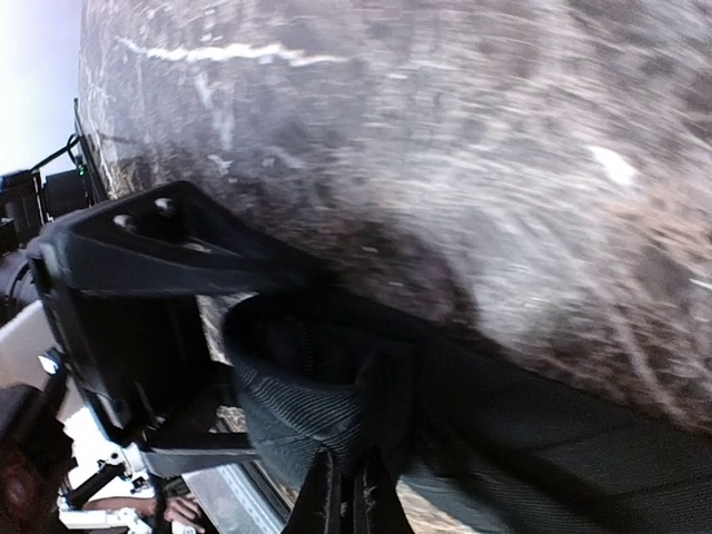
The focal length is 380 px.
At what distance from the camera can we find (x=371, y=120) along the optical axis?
9.1 cm

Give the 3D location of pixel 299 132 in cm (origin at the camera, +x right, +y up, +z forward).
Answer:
(-1.4, 4.1, 11.1)

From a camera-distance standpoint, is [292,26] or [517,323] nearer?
[517,323]

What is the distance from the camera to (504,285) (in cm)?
7.7

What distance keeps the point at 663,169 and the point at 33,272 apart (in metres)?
0.173

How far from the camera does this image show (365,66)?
0.086m

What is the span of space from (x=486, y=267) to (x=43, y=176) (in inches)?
21.40

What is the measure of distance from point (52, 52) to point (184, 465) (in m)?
0.625

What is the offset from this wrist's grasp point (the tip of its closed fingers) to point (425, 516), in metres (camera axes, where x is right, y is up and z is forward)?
(0.030, -0.041, 0.027)

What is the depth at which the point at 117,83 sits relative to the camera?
0.253m

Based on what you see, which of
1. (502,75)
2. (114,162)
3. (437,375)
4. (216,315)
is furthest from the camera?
(114,162)

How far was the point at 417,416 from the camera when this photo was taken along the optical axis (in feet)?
0.317

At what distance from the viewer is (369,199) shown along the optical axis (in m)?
0.099

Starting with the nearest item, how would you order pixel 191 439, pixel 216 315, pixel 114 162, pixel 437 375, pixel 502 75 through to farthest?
pixel 502 75
pixel 437 375
pixel 191 439
pixel 216 315
pixel 114 162

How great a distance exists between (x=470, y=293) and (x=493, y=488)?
52 millimetres

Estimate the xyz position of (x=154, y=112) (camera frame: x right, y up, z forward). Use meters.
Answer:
(-0.117, 0.094, 0.199)

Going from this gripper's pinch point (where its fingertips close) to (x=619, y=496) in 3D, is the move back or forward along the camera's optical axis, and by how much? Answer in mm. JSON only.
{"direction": "back", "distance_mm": 36}

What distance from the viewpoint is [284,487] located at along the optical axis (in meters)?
0.216

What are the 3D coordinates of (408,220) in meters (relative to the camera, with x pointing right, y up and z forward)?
(0.015, 0.011, 0.092)

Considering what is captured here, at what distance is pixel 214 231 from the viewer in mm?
130

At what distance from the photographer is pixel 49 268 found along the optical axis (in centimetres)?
9.8

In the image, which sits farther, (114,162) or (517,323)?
(114,162)

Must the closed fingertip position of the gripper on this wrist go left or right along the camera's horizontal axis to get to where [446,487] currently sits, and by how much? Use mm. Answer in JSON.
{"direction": "right", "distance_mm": 29}

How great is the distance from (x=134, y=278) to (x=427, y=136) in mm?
87

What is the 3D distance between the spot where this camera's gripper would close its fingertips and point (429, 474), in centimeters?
2.6

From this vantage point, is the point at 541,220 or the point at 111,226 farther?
the point at 111,226
